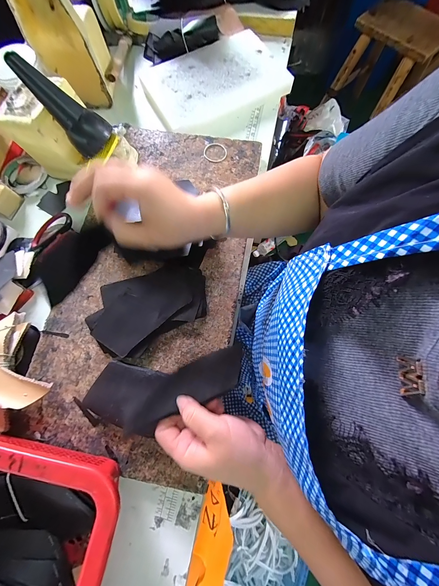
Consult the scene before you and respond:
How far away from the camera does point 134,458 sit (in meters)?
0.319

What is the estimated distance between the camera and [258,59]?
20.23 inches

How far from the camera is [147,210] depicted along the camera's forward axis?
0.737ft

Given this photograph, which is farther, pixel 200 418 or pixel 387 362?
pixel 200 418

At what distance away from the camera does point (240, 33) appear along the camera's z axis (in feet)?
1.778

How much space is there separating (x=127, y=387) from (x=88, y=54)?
604 millimetres

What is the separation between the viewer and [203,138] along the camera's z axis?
0.462 meters

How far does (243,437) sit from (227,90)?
2.105 feet

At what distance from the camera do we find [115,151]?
15.18 inches

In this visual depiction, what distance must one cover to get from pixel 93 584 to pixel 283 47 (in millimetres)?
968

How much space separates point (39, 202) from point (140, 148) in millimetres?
229

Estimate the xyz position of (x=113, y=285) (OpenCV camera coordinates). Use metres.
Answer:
(-0.171, -0.012, 0.371)

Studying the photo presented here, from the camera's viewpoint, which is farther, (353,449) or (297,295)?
(297,295)

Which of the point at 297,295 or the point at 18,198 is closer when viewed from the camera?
the point at 297,295

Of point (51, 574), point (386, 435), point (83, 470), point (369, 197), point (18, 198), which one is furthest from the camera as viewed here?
point (18, 198)

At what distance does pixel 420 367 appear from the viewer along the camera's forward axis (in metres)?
0.135

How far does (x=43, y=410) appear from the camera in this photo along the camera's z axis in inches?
13.26

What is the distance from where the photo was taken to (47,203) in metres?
0.460

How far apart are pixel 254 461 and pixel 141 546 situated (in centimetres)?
25.9

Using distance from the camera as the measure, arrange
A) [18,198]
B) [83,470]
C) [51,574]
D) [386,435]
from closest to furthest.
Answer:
1. [386,435]
2. [83,470]
3. [51,574]
4. [18,198]

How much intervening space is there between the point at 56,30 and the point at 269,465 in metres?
0.736

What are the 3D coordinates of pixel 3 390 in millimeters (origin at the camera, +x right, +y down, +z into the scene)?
(-301, 136, 321)

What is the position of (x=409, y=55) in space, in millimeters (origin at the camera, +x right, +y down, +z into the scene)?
(789, -985, 955)
